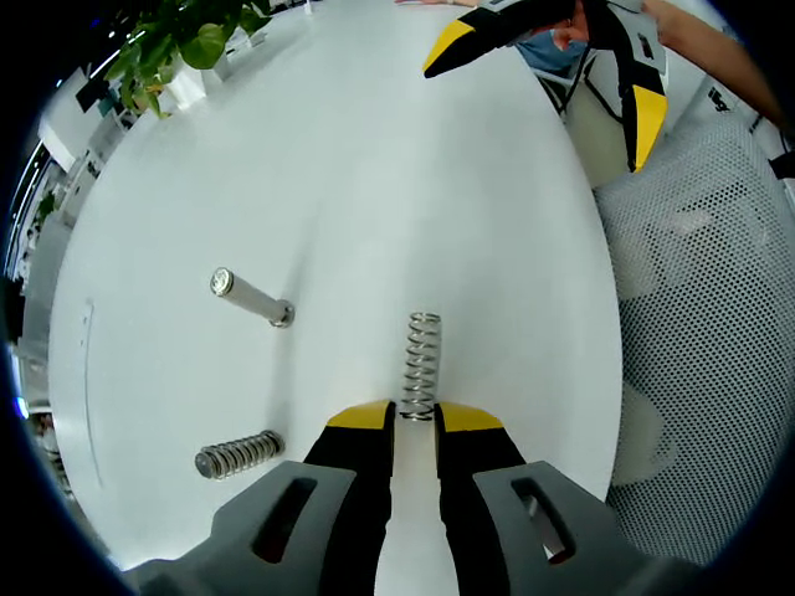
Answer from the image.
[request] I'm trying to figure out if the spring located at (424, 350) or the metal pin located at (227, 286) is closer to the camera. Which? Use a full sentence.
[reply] Of the spring located at (424, 350) and the metal pin located at (227, 286), the lower depth value goes to the metal pin.
